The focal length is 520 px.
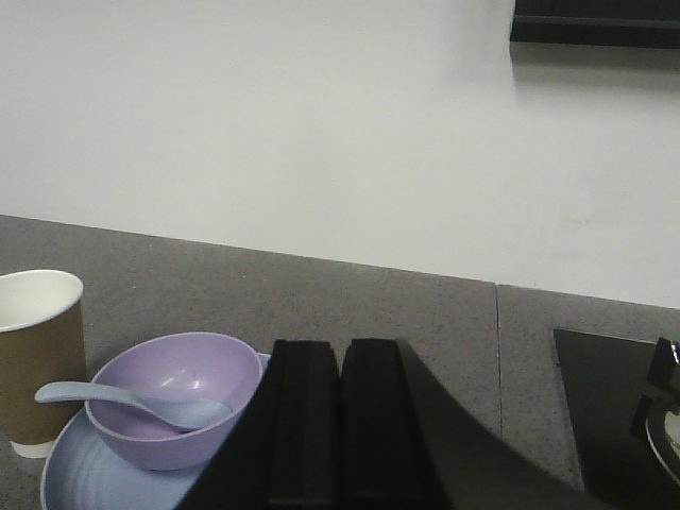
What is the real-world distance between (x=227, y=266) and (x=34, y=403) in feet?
1.166

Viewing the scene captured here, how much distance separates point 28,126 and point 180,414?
0.592 m

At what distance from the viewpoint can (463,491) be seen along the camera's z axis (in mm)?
63

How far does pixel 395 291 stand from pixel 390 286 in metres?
0.014

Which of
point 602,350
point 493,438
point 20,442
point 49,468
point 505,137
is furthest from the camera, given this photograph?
point 505,137

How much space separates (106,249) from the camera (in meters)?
0.771

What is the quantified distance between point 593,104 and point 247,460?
0.631m

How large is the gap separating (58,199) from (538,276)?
0.733m

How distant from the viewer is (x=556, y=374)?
0.534 m

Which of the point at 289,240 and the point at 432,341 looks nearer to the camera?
the point at 432,341

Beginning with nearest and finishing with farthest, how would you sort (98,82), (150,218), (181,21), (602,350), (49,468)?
(49,468) → (602,350) → (181,21) → (98,82) → (150,218)

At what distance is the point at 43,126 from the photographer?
80.0 centimetres

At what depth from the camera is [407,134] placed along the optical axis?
0.666 m

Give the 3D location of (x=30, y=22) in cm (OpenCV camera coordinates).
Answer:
(-43.6, -30.2, 74.1)

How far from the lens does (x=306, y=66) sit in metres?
0.667

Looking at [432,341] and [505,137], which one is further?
[505,137]

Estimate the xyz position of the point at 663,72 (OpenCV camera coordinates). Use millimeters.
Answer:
(348, -178, 572)

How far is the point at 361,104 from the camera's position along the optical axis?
0.667 metres

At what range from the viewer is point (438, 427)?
3.15 inches

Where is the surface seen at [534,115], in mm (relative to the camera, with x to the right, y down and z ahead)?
(227, -144, 620)

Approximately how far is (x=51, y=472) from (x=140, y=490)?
0.063 m

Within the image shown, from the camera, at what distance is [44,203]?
2.802 ft

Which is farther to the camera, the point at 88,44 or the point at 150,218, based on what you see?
the point at 150,218
